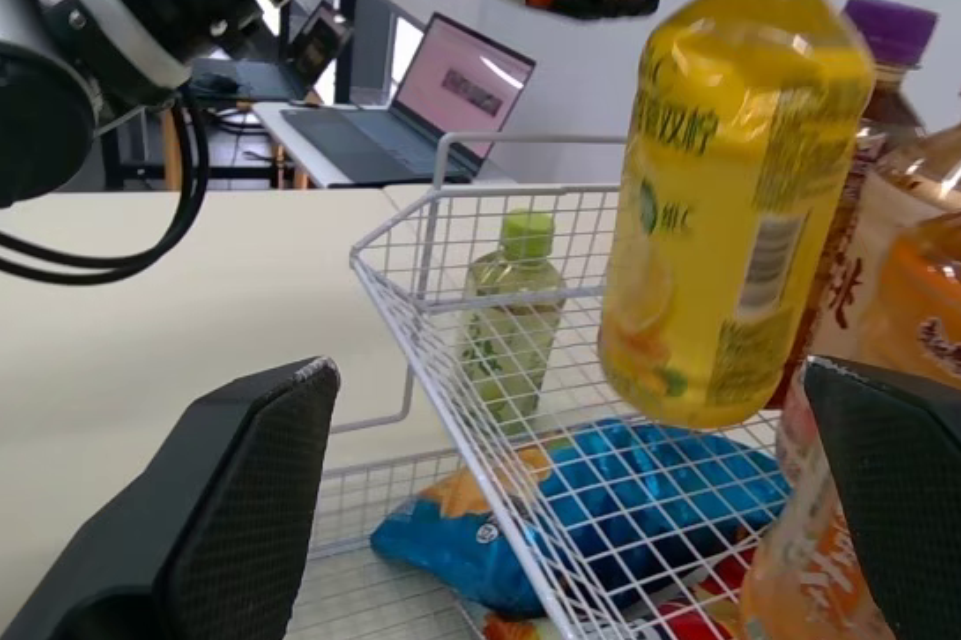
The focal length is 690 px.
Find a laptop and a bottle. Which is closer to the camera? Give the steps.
Laptop: at (466, 81), depth ≈ 110.4 cm
Bottle: at (755, 74), depth ≈ 16.3 cm
Depths: 16.3 < 110.4
Answer: bottle
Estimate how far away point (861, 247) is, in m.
0.192
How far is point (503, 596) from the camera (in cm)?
30.8
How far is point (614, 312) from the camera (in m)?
0.212
